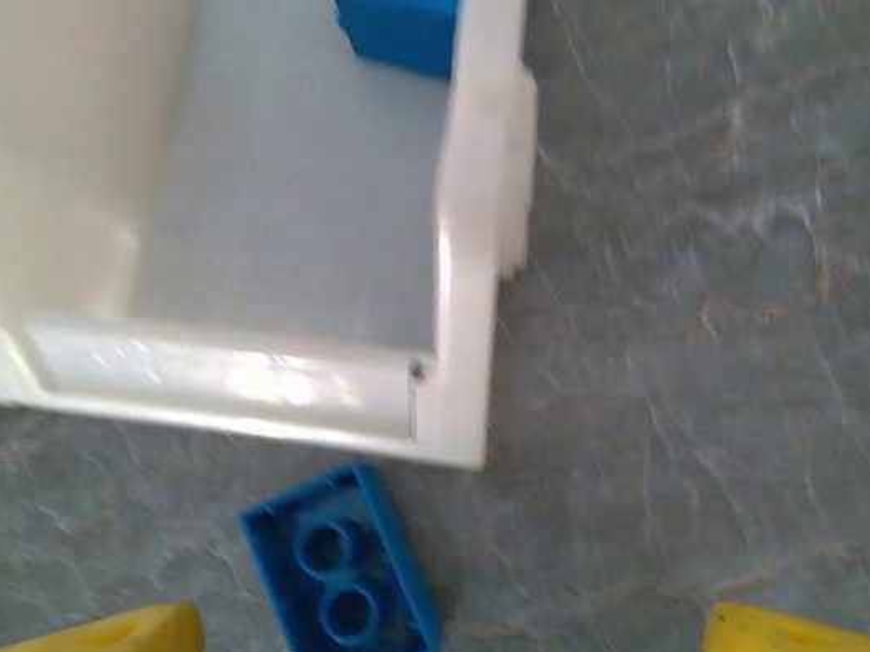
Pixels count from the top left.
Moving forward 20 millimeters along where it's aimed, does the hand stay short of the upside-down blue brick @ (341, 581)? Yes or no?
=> yes
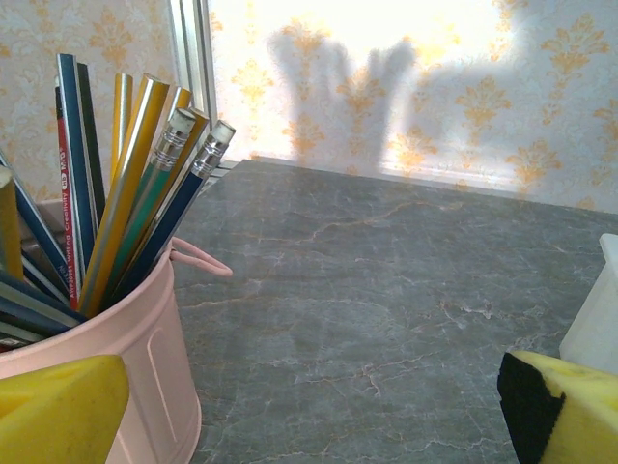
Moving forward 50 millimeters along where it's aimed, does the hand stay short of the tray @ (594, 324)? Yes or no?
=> yes
